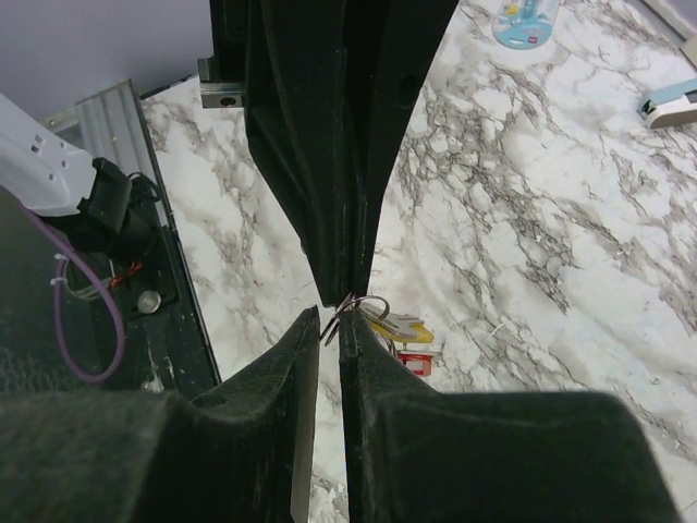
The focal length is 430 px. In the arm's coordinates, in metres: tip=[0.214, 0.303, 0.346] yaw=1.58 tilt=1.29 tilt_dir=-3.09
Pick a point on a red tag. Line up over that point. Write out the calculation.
Red tag: at (419, 364)
Going straight down, the gripper lands at: (384, 402)
Gap right in the image: about 0.039 m
Gap up in the image: about 0.036 m
Image right, in the arm's axes = (cos(yaw), sin(yaw)) = (cos(1.58), sin(1.58)) = (-0.009, 1.000)
Image up, in the arm's axes = (-sin(yaw), cos(yaw)) = (-1.000, -0.009)
Move = gap right * image right + gap up * image up = 0.039 * (-0.009, 1.000) + 0.036 * (-1.000, -0.009) = (-0.036, 0.039) m
Goal = tip + move = (0.214, 0.303) + (-0.036, 0.039) = (0.178, 0.342) m
Distance to move = sqrt((-0.036)^2 + 0.039^2) = 0.053 m
Lined up before moving (within 0.02 m)? 0.053 >= 0.02, so no
